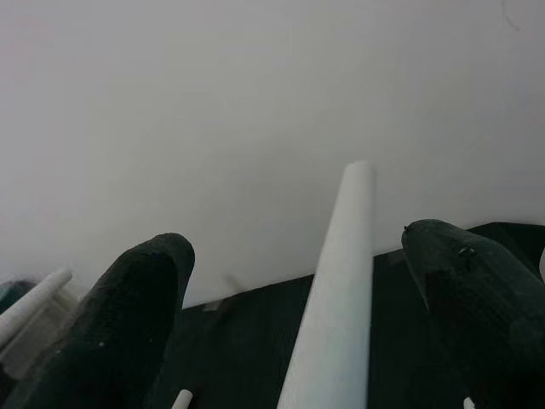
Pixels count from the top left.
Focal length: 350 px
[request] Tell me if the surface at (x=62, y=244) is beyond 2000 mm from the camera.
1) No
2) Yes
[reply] 1) No
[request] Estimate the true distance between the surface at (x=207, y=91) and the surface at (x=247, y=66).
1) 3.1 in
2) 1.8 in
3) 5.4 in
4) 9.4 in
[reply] 1) 3.1 in
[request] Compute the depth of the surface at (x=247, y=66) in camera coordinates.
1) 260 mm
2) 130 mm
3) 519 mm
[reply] 3) 519 mm
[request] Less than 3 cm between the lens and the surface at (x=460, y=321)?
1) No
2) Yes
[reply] 1) No
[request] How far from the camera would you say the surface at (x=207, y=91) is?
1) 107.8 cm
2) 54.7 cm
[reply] 2) 54.7 cm
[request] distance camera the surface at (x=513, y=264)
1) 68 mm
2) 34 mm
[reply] 1) 68 mm
